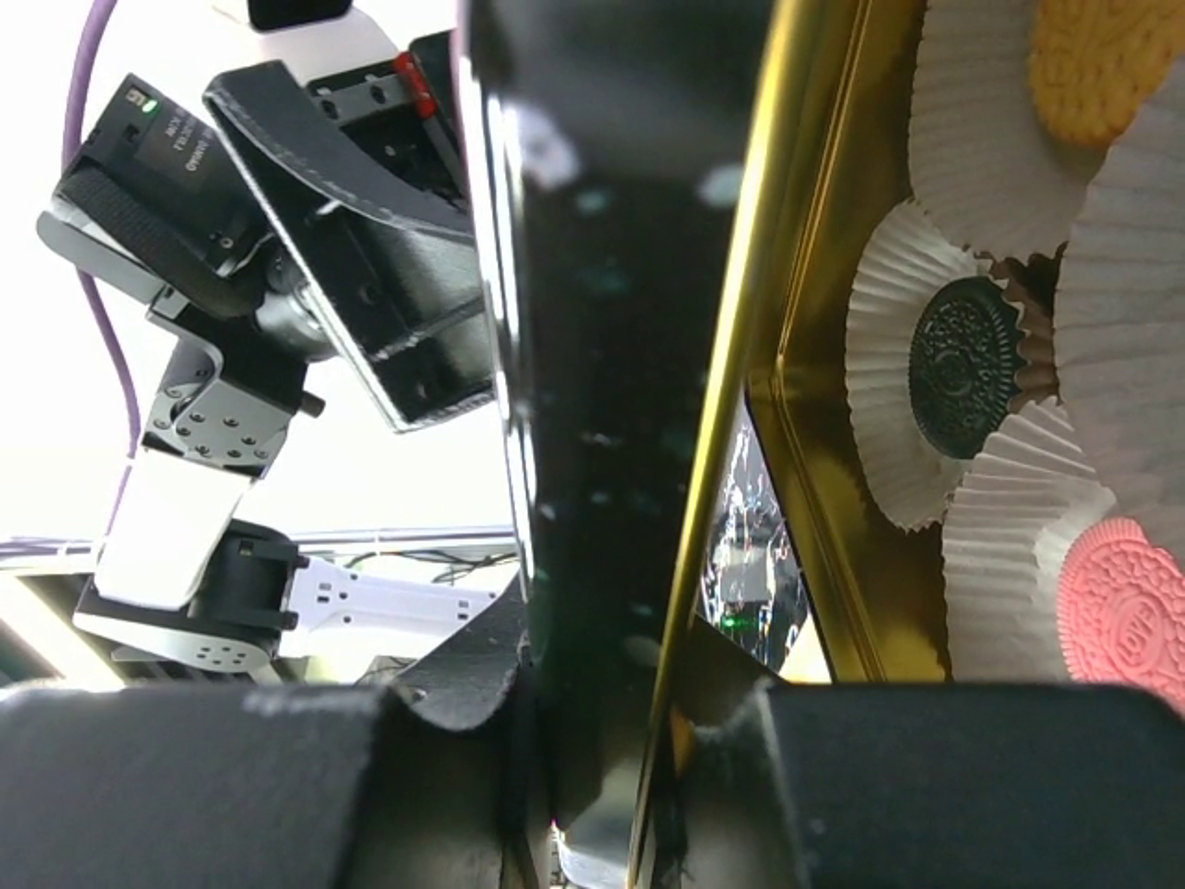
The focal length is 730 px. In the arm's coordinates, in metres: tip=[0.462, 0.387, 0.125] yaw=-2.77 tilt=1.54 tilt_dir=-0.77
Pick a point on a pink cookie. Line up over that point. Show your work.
Pink cookie: at (1121, 588)
Spot straight below the gripper: (1060, 547)
Offset right in the picture ~ 0.018 m
Offset up in the picture ~ -0.010 m
Picture right, in the arm's axes = (cos(yaw), sin(yaw)) = (cos(-2.77), sin(-2.77)) = (-0.932, -0.363)
Picture up, in the arm's axes = (-sin(yaw), cos(yaw)) = (0.363, -0.932)
Move = offset right * picture right + offset up * picture up = 0.018 * (-0.932, -0.363) + (-0.010) * (0.363, -0.932) = (-0.020, 0.003) m
Target = tip + move = (0.462, 0.387) + (-0.020, 0.003) = (0.442, 0.390) m
Length of the move = sqrt((-0.020)**2 + 0.003**2) = 0.02022 m
Lined up before moving (within 0.02 m)? 0.02022 >= 0.02, so no
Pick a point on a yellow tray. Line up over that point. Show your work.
Yellow tray: at (874, 575)
Spot straight below the gripper: (1060, 547)
Offset right in the picture ~ -0.044 m
Offset up in the picture ~ -0.001 m
Picture right, in the arm's axes = (cos(yaw), sin(yaw)) = (cos(-2.77), sin(-2.77)) = (-0.932, -0.363)
Picture up, in the arm's axes = (-sin(yaw), cos(yaw)) = (0.363, -0.932)
Move = offset right * picture right + offset up * picture up = -0.044 * (-0.932, -0.363) + (-0.001) * (0.363, -0.932) = (0.041, 0.017) m
Target = tip + move = (0.462, 0.387) + (0.041, 0.017) = (0.503, 0.404) m
Length of the move = sqrt(0.041**2 + 0.017**2) = 0.044 m
Lined up before moving (within 0.02 m)? 0.044 >= 0.02, so no
